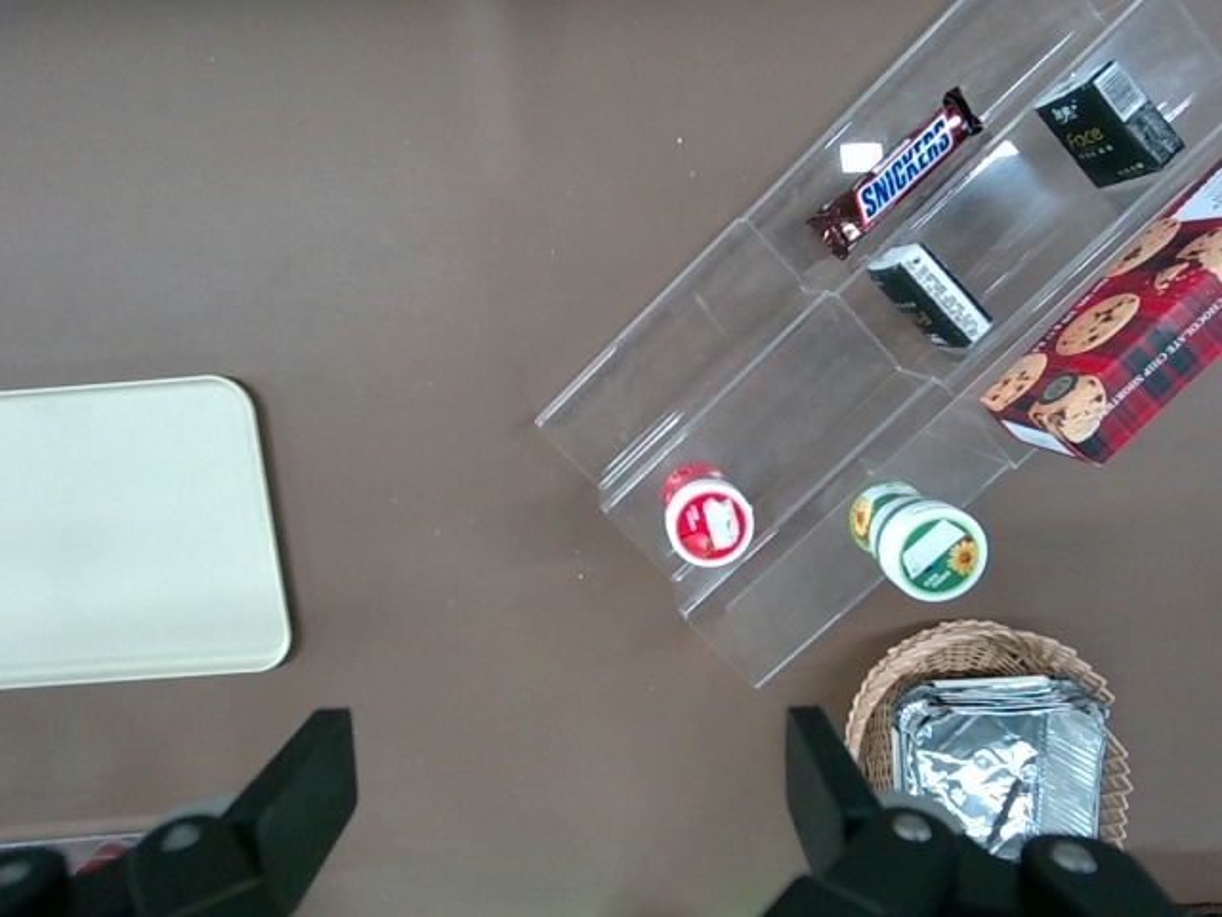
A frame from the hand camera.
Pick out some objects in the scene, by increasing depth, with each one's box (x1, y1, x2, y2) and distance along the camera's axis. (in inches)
green white container: [850, 481, 987, 602], 15.1 in
red white container: [663, 462, 754, 567], 16.9 in
small black box: [867, 245, 991, 348], 18.0 in
chocolate bar: [808, 88, 983, 260], 20.1 in
clear plastic organizer: [537, 0, 1222, 684], 23.9 in
round wicker basket: [846, 621, 1132, 848], 24.9 in

